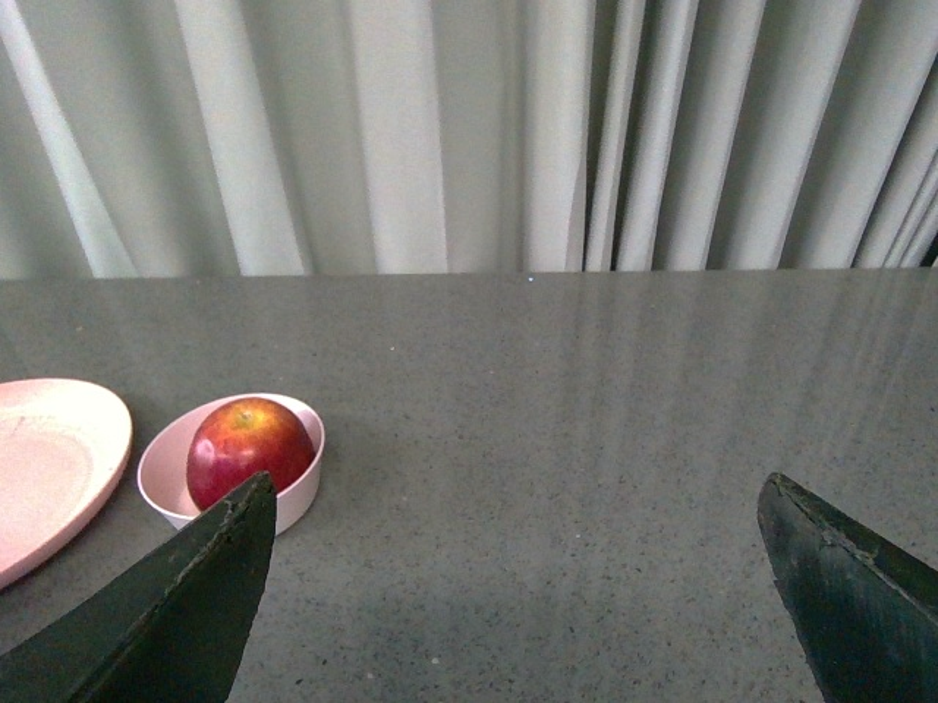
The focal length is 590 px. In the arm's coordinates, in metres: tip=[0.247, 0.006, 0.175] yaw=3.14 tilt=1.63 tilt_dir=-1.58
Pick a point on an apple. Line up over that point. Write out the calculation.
Apple: at (251, 447)
Spot straight below the gripper: below the picture
Error right in the picture ≈ -0.146 m
Error up in the picture ≈ 0.217 m
Picture right, in the arm's axes = (cos(yaw), sin(yaw)) = (cos(3.14), sin(3.14)) = (-1.000, 0.002)
Picture up, in the arm's axes = (-sin(yaw), cos(yaw)) = (-0.002, -1.000)
Move = error right × picture right + error up × picture up = -0.146 × (-1.000, 0.002) + 0.217 × (-0.002, -1.000) = (0.146, -0.217) m
Target = tip + move = (0.247, 0.006) + (0.146, -0.217) = (0.393, -0.211) m
Length of the move = √(0.146² + (-0.217)²) = 0.262 m
Lined up already (within 0.02 m)? 0.262 ≥ 0.02, so no
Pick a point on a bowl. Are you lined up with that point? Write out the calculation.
Bowl: at (301, 491)
Spot straight below the gripper: below the picture
Error right in the picture ≈ -0.122 m
Error up in the picture ≈ 0.219 m
Picture right, in the arm's axes = (cos(yaw), sin(yaw)) = (cos(3.14), sin(3.14)) = (-1.000, 0.002)
Picture up, in the arm's axes = (-sin(yaw), cos(yaw)) = (-0.002, -1.000)
Move = error right × picture right + error up × picture up = -0.122 × (-1.000, 0.002) + 0.219 × (-0.002, -1.000) = (0.122, -0.219) m
Target = tip + move = (0.247, 0.006) + (0.122, -0.219) = (0.369, -0.213) m
Length of the move = √(0.122² + (-0.219)²) = 0.251 m
Lined up (within 0.02 m)? 0.251 ≥ 0.02, so no
